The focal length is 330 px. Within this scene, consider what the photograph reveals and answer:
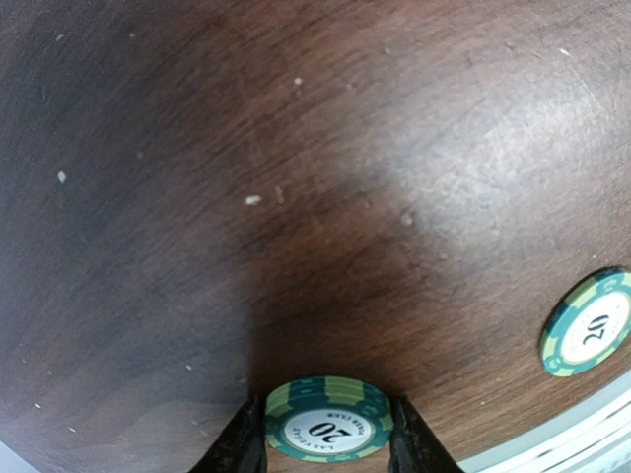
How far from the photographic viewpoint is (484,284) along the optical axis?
70 mm

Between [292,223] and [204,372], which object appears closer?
[292,223]

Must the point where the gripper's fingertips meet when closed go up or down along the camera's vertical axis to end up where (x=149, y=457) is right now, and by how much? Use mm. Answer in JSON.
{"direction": "down", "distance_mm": 46}

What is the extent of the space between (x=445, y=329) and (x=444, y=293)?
11 millimetres

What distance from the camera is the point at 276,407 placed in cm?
8.3

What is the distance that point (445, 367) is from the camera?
82 millimetres

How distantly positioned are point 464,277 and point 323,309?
0.106 ft

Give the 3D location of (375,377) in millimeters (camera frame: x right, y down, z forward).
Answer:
(14, 35, 84)

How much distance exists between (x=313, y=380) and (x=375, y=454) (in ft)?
0.169

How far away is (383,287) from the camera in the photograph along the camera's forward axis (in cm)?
7.1

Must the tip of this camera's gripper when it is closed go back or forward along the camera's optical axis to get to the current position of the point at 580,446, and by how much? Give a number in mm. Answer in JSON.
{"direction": "forward", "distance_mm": 22}

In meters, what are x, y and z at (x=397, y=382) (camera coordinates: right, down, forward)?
(0.020, 0.038, 0.085)

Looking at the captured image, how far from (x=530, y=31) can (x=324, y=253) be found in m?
0.061

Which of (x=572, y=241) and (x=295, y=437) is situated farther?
(x=295, y=437)

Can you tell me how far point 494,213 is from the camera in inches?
2.44

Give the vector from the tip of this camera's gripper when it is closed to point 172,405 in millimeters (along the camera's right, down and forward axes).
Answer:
(-52, 1, 2)

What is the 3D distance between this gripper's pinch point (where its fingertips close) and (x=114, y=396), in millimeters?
78

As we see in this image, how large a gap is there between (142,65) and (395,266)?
6.5 cm

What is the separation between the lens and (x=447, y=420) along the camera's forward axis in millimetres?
95

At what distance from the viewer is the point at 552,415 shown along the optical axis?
0.323 ft

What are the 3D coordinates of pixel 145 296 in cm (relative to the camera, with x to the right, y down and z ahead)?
(-4.4, 1.2, 7.4)

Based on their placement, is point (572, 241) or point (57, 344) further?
point (57, 344)

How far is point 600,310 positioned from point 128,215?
0.406ft

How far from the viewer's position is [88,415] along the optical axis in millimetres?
107

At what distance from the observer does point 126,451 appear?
120 mm
